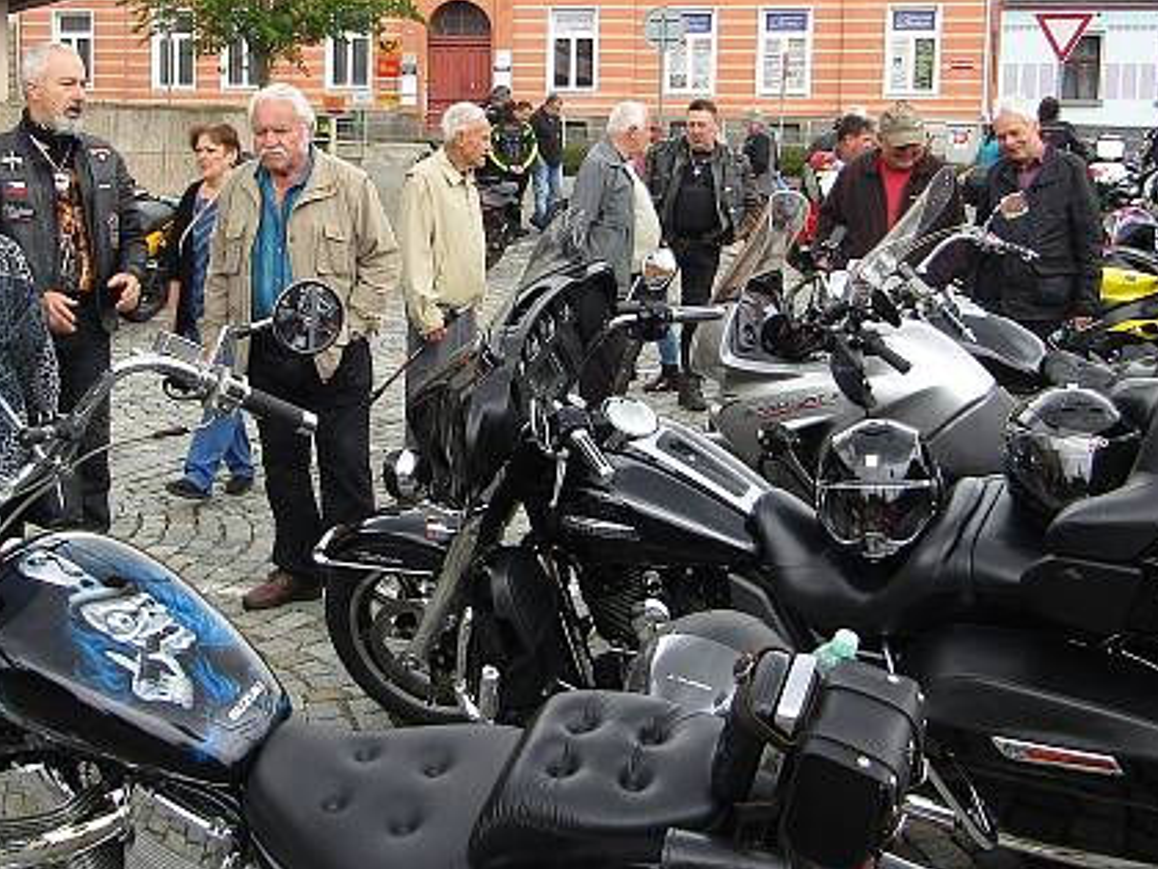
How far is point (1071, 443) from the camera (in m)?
3.818
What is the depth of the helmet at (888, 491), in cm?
398.2
